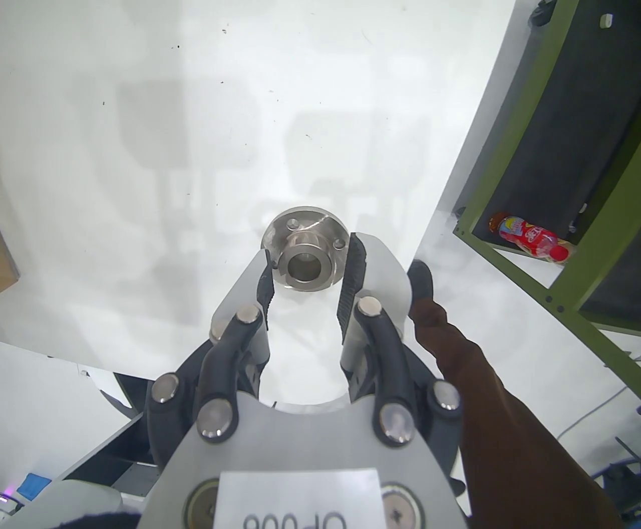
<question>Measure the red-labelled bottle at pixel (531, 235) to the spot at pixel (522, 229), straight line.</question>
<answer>It's about 36 mm.</answer>
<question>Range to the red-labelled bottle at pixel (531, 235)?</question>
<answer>Around 531 mm.</answer>
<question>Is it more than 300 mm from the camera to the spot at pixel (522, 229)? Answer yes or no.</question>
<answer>Yes</answer>
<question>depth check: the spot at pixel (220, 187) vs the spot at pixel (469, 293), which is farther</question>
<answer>That's the spot at pixel (469, 293).</answer>
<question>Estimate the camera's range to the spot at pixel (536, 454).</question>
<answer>Roughly 342 mm from the viewpoint.</answer>
